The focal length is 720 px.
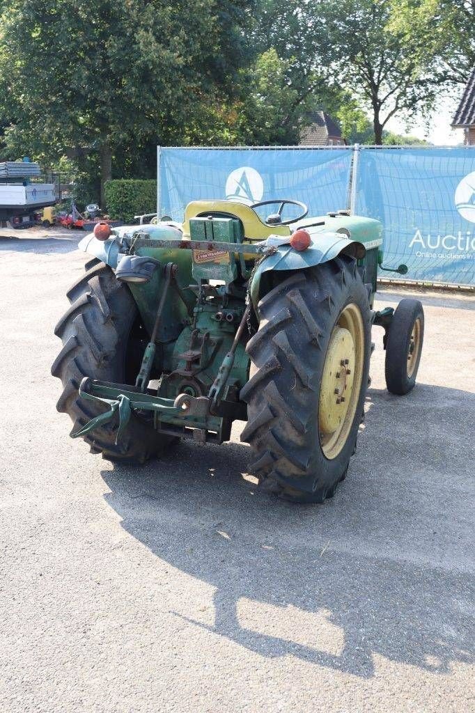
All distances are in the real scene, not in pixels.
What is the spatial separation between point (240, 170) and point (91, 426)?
30.5 ft

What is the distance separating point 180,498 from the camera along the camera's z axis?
14.0ft

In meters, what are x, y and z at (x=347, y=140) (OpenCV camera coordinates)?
(10.76, -21.00, 70.50)

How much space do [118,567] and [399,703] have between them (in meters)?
1.48

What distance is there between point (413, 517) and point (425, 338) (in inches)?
183

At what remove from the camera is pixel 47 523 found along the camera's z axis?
3.96 metres

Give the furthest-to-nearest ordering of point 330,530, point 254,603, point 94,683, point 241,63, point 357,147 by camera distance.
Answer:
1. point 241,63
2. point 357,147
3. point 330,530
4. point 254,603
5. point 94,683

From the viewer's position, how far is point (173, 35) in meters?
21.5

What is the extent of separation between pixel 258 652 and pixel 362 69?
44.6 meters

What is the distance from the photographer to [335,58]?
42125 millimetres

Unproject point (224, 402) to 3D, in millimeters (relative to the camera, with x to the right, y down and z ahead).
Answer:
(-74, 261, 4141)

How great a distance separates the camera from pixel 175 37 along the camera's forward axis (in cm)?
2103

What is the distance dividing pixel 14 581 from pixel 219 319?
75.6 inches

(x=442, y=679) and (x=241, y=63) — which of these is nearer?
(x=442, y=679)

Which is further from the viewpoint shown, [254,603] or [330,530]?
[330,530]

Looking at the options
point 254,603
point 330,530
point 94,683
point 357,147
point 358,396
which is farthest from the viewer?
point 357,147

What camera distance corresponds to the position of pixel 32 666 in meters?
2.82

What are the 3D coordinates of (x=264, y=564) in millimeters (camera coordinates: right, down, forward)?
(132, 1027, 3574)

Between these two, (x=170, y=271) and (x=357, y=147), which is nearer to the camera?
(x=170, y=271)

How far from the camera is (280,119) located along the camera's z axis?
32.5 m

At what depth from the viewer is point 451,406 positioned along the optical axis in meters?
6.10

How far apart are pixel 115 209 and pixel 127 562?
63.7 ft

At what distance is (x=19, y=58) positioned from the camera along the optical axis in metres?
21.7
